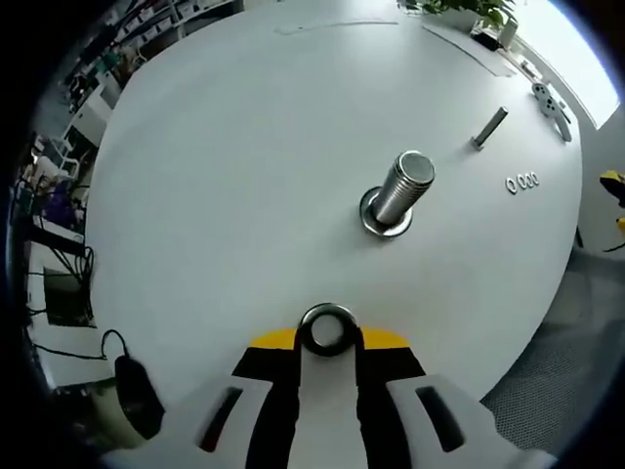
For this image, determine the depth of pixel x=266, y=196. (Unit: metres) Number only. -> 0.150
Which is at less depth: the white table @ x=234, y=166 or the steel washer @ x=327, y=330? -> steel washer
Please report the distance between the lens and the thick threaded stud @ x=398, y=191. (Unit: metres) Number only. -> 0.090
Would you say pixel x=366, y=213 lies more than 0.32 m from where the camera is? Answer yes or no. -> no
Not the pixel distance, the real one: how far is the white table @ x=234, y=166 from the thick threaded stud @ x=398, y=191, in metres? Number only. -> 0.137
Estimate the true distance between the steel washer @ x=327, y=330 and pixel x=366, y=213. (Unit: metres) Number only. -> 0.080
